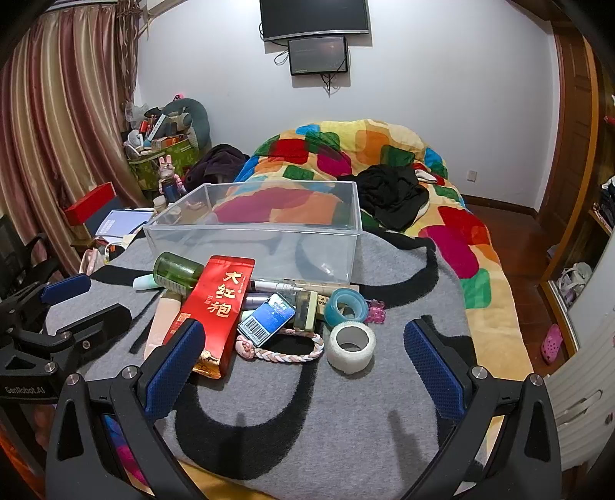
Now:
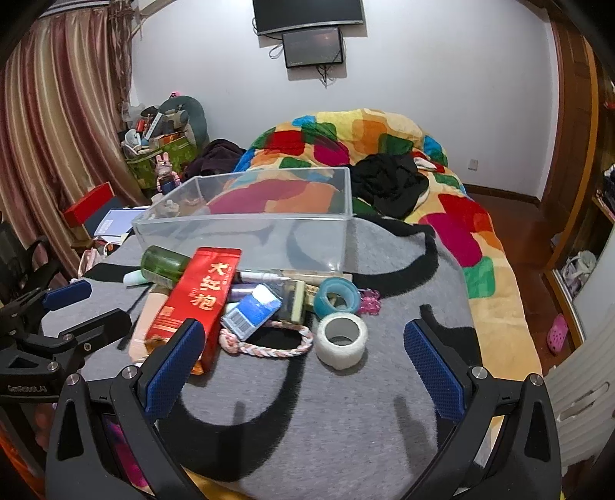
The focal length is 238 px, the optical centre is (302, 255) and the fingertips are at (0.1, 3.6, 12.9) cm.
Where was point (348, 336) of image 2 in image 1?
[356, 343]
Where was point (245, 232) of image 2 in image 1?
[252, 241]
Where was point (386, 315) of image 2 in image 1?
[390, 324]
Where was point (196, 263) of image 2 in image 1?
[211, 271]
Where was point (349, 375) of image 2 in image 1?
[358, 379]
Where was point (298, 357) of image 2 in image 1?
[310, 362]
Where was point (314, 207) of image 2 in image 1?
[318, 218]
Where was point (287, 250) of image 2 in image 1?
[296, 260]
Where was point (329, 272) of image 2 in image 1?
[337, 282]
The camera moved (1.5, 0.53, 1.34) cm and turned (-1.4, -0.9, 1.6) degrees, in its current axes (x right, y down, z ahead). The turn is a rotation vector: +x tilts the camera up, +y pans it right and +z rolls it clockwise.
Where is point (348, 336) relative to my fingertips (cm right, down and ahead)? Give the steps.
Same point in image 1: (356, 343)
Lens distortion: too large to triangulate
Depth by eye: about 18.3 cm
Right of the camera: about 3.7 cm
Down from the camera: about 6.6 cm
Offset = (right, down, depth) - fingertips = (3.7, 6.6, 18.3) - (0.1, 3.6, 12.9) = (3.6, 3.0, 5.4) cm
Is that point where the fingertips would close? no
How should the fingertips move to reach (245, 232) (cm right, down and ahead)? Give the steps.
Same point in image 1: (252, 241)
Lens distortion: too large to triangulate
Depth by eye: about 22.4 cm
Right of the camera = (x - centre x) * depth / focal length = (245 - 302) * 22.4 / 238 = -5.4 cm
Down from the camera = (y - centre y) * depth / focal length = (232 - 255) * 22.4 / 238 = -2.2 cm
Offset = (right, down, depth) - fingertips = (-5.4, -2.2, 22.4) - (0.1, 3.6, 12.9) = (-5.5, -5.8, 9.5) cm
Is that point where the fingertips would close? no
